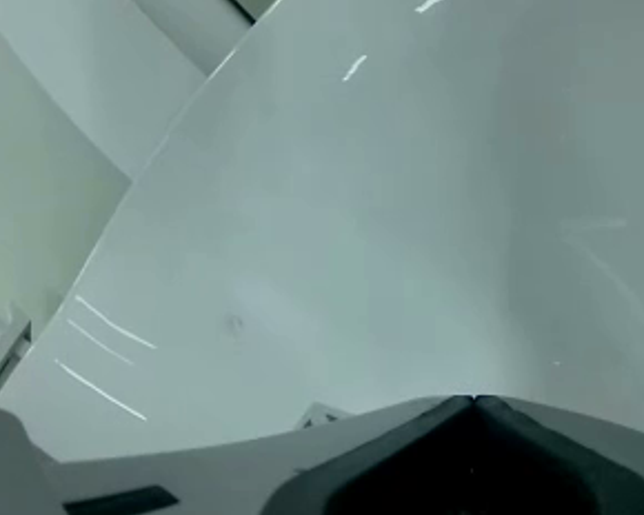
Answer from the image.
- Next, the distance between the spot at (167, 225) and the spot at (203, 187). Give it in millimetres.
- Straight line: 92 millimetres.
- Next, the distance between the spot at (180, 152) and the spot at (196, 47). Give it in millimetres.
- Straight line: 132 millimetres.
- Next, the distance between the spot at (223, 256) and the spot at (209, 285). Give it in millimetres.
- Straight line: 62 millimetres.
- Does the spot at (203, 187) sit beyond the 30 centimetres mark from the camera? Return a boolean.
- true
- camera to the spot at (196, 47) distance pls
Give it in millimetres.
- 384 millimetres.
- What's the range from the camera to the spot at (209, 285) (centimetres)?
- That's 47.9 centimetres.
